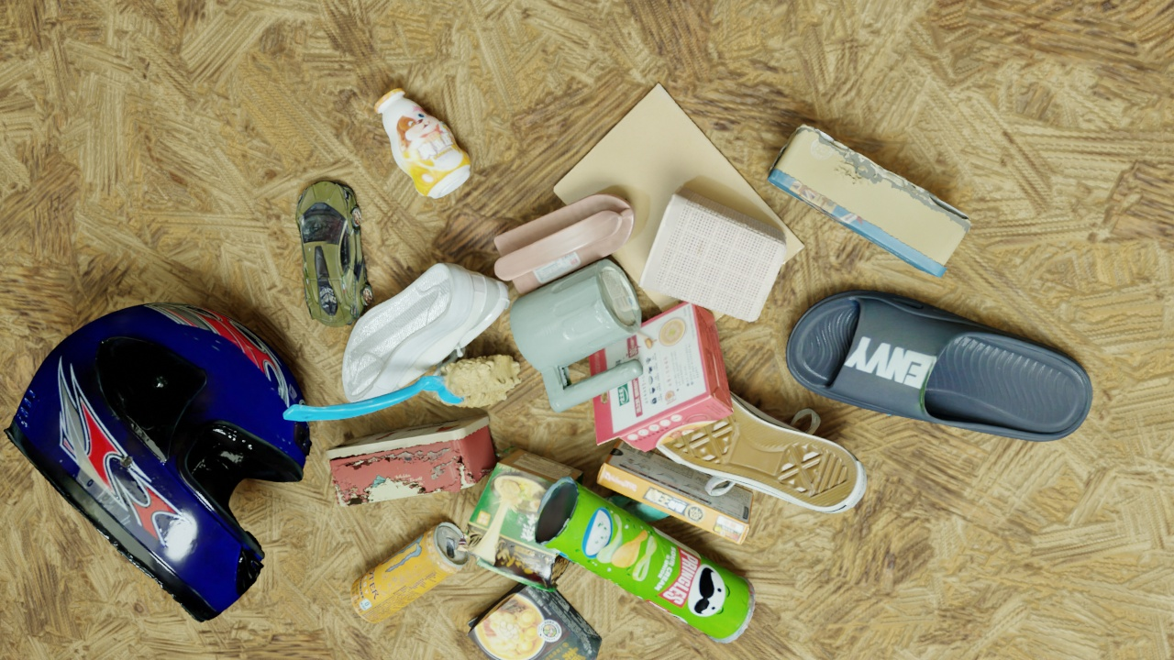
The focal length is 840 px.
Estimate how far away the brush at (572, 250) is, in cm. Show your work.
Opposite edges: (494, 271), (632, 210)
Real size parallel to the image plane ≈ 14.6 cm
Size in the image = √((632 - 494)² + (271 - 210)²) = 151 px
Depth = focal length × real size / size in the image = 840 × 14.6 / 151 = 81.2 cm
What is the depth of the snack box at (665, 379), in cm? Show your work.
Opposite edges: (593, 408), (722, 351)
Real size parallel to the image plane ≈ 13.5 cm
Size in the image = √((722 - 593)² + (408 - 351)²) = 141 px
Depth = focal length × real size / size in the image = 840 × 13.5 / 141 = 80.4 cm
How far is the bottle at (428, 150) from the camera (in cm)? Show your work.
Opposite edges: (382, 96), (456, 189)
Real size parallel to the image plane ≈ 11.9 cm
Size in the image = √((456 - 382)² + (189 - 96)²) = 119 px
Depth = focal length × real size / size in the image = 840 × 11.9 / 119 = 84.0 cm
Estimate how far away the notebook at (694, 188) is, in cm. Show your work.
Opposite edges: (601, 138), (759, 315)
Real size parallel to the image plane ≈ 23.1 cm
Size in the image = √((759 - 601)² + (315 - 138)²) = 237 px
Depth = focal length × real size / size in the image = 840 × 23.1 / 237 = 81.9 cm
